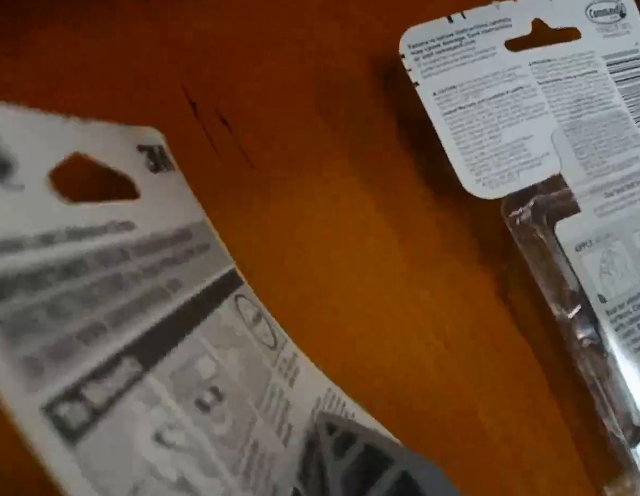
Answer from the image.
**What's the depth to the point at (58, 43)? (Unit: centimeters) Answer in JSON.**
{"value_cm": 15.1}

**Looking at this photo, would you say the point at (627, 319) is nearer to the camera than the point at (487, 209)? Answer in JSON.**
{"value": true}

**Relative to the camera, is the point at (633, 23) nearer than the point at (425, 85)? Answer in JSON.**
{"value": false}

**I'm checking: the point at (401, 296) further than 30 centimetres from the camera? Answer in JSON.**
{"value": false}

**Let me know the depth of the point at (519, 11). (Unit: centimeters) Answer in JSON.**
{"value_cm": 16.6}

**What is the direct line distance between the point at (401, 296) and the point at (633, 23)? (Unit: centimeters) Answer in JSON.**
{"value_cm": 13.1}

